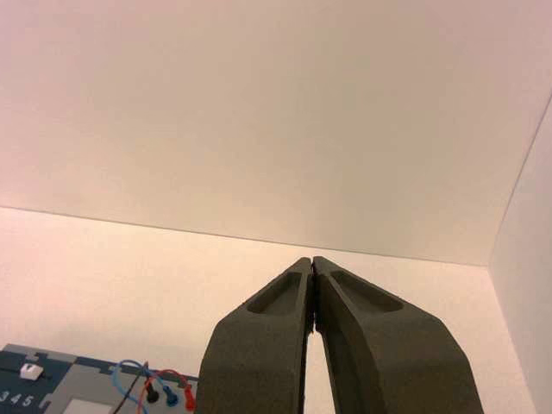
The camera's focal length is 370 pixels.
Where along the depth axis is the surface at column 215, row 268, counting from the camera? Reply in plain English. It's 69.1 centimetres away.
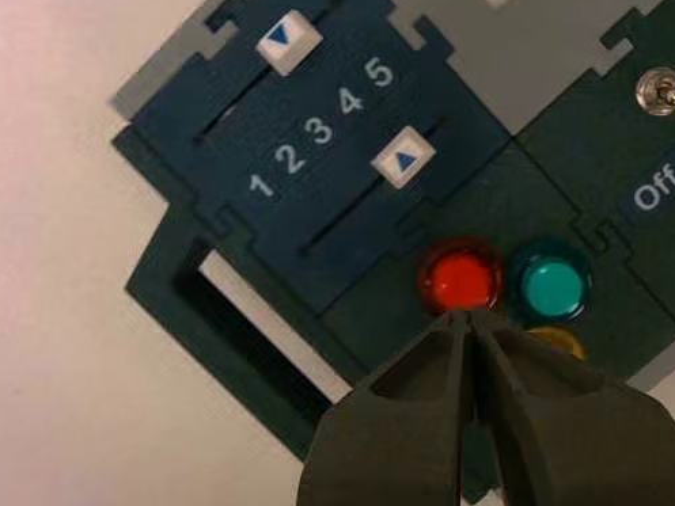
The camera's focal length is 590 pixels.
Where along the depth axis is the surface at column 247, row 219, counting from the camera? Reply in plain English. It's 22.3 centimetres away.
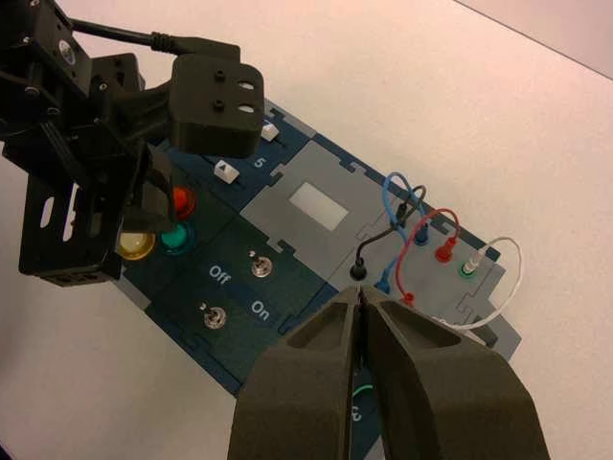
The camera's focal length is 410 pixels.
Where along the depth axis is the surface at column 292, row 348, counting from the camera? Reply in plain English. It's 9.0 centimetres away.
